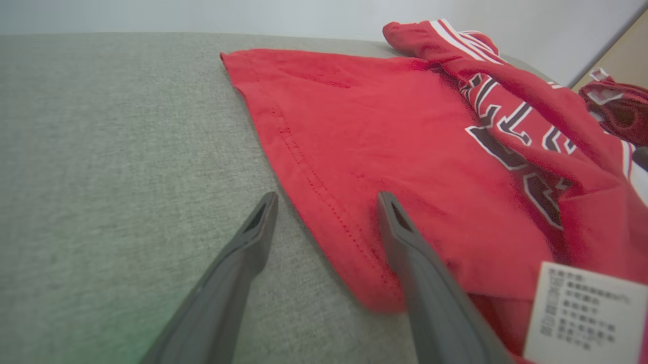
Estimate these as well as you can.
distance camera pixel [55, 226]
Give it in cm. The range from the camera to pixel [55, 226] is 8.0 centimetres.
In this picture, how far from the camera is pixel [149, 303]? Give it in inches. Pixel [149, 303] has a depth from the camera of 2.9 inches.
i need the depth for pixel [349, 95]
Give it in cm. The estimated depth of pixel [349, 95] from the camera is 17.6 centimetres.
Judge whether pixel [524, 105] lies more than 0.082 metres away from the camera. Yep.
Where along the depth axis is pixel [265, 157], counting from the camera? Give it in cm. The z-distance from the camera to pixel [265, 157] is 12.6 centimetres.
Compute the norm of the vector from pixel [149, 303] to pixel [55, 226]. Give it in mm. The Euclidean distance from pixel [149, 303] to pixel [55, 226] measures 45 millimetres.
